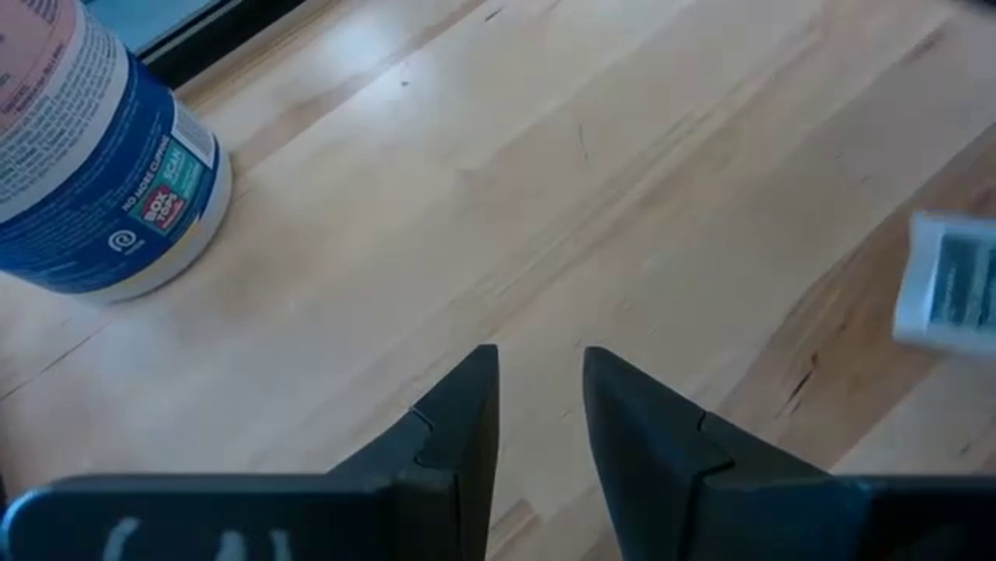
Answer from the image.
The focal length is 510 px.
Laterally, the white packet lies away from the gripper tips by 0.14 m right.
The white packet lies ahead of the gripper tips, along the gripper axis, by 0.06 m.
